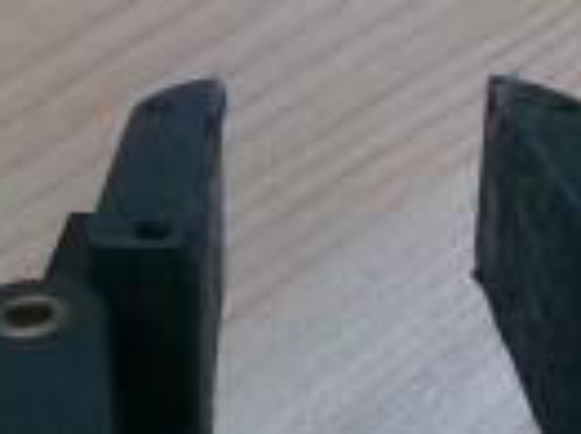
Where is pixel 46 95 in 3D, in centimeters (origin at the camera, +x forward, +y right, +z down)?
(19.6, -5.1, -2.5)

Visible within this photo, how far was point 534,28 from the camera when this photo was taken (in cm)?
19.8

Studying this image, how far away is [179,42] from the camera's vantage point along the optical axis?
20.2 centimetres

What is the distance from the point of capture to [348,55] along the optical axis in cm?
19.8

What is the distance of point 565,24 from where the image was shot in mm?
198

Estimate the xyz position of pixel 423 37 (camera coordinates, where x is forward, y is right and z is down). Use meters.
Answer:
(0.199, 0.027, -0.037)

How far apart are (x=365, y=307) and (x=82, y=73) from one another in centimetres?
7.8

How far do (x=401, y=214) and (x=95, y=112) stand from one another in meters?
0.065

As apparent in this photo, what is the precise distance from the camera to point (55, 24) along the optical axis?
20.6cm

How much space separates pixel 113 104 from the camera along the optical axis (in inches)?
7.64

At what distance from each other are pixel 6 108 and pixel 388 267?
85 mm

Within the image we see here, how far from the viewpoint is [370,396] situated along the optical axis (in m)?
0.162

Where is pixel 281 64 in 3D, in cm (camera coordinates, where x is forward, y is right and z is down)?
(19.7, -0.2, -3.2)

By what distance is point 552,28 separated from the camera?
19.8cm

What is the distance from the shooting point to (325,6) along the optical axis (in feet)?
0.670
